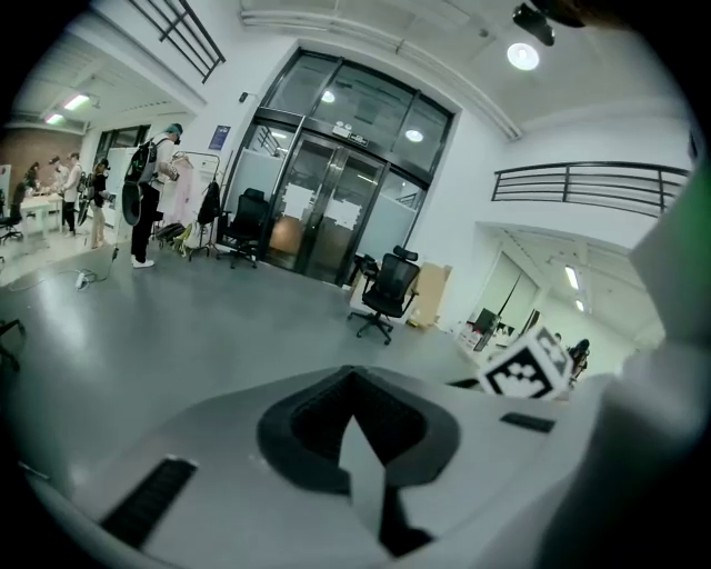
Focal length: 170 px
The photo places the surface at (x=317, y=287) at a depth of 10.2 ft.
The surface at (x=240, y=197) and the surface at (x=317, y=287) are 7.1 ft apart.
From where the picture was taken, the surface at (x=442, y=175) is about 8.5 ft away.
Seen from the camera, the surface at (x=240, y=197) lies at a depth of 7.9 ft.
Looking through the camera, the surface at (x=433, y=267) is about 9.5 ft away.
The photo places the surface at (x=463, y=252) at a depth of 9.7 ft.
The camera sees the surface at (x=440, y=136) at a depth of 8.7 ft.
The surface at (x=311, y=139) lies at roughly 8.2 ft from the camera.
